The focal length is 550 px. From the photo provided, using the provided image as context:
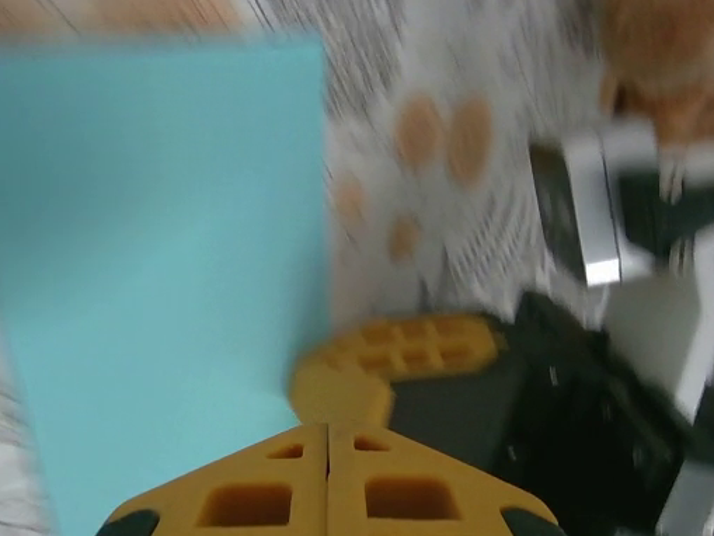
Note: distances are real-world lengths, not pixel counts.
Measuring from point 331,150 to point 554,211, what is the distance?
0.068 meters

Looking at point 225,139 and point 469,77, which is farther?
point 469,77

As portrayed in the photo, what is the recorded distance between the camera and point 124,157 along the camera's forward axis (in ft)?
0.385

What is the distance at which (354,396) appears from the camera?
0.156 metres

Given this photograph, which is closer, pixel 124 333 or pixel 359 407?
pixel 124 333

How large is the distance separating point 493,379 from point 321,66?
3.92 inches

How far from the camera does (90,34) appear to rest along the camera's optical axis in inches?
4.15

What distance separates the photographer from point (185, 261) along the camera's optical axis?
137mm

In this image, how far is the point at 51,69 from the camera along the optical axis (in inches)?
3.99

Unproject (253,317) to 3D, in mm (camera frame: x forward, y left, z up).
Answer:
(160, 30, -14)

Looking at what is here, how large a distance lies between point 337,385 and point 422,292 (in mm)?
83

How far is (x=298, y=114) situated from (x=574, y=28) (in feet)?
0.693

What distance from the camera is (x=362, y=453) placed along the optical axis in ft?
0.260

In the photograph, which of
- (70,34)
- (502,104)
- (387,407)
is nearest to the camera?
(70,34)

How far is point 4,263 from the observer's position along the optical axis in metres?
0.103

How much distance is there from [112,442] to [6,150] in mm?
74

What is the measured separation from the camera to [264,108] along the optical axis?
145 millimetres

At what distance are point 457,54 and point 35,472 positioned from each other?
194 mm

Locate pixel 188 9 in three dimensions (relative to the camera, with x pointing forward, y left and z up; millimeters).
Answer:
(121, 38, 59)

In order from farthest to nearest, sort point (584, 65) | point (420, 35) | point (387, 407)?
point (584, 65) > point (420, 35) > point (387, 407)

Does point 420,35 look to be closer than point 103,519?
No

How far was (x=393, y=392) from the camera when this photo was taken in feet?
0.496

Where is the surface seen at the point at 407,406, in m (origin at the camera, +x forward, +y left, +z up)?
(0.152, -0.013, -0.037)
